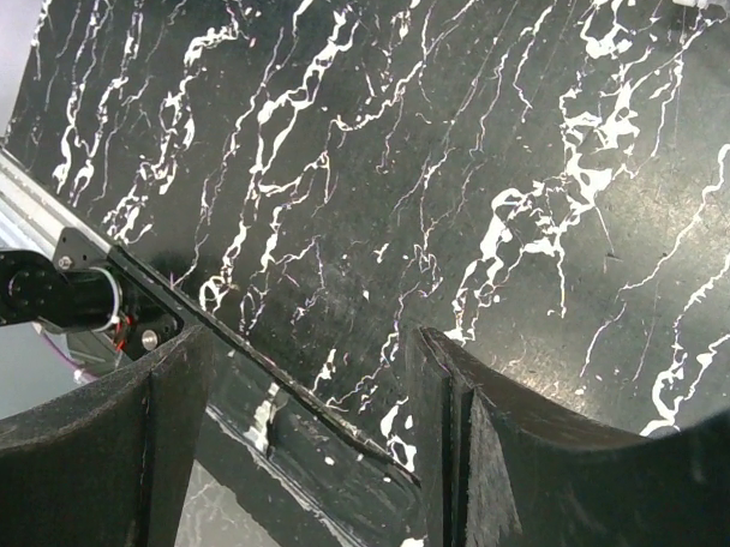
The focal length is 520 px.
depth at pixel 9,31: 58.6 centimeters
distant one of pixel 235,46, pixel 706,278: pixel 235,46
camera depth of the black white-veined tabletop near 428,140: 37.9 centimeters
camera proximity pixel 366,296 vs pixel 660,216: pixel 660,216
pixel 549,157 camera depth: 34.4 centimeters
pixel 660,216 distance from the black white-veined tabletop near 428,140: 15.7 centimeters
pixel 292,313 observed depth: 43.2 centimeters
